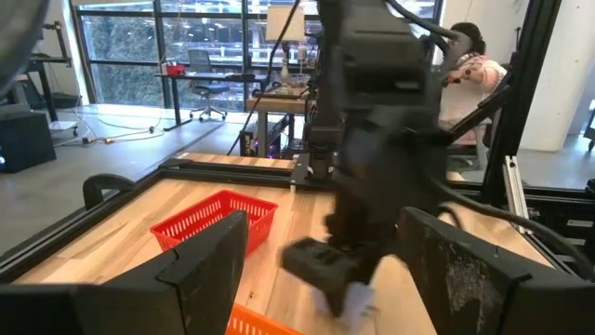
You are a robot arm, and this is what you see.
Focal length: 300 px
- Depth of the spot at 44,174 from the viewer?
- 2.90 m
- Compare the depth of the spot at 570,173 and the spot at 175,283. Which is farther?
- the spot at 570,173
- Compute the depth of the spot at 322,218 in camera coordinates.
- 0.56 m
